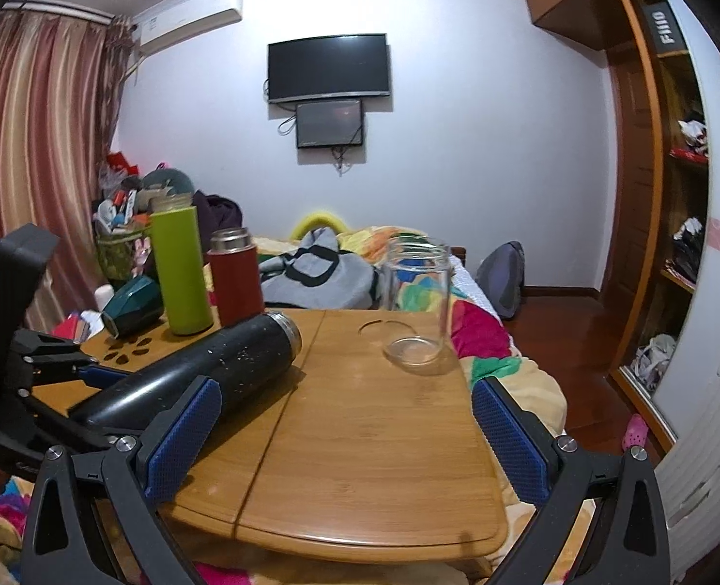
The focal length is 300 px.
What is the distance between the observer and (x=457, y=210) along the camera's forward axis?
179.1 cm

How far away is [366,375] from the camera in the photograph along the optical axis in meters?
0.282

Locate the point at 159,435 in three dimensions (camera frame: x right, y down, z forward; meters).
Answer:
(-0.058, 0.042, 0.066)

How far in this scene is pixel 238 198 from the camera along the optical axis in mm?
1820

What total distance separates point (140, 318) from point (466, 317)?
57.5cm

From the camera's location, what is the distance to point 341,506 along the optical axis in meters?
0.149

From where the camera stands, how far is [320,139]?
1598mm

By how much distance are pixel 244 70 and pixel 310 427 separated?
2.121 metres

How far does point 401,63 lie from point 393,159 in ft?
2.133

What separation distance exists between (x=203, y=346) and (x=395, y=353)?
0.187 m

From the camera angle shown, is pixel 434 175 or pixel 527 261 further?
pixel 527 261

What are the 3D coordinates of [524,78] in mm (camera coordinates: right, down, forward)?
(1123, -1422, 1390)

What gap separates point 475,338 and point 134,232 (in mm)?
1880

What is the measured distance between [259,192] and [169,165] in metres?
0.774

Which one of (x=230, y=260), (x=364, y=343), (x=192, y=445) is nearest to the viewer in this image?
(x=192, y=445)

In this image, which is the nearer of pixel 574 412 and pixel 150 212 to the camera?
pixel 574 412

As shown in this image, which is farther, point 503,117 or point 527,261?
point 527,261

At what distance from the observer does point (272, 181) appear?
5.812 feet

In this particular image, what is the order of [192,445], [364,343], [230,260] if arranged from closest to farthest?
[192,445] < [230,260] < [364,343]

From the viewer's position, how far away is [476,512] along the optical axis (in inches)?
5.45

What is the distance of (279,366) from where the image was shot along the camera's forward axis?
25.0 cm

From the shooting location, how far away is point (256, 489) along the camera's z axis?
0.154m

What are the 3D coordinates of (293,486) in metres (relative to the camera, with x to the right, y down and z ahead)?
(-0.042, 0.126, 0.161)
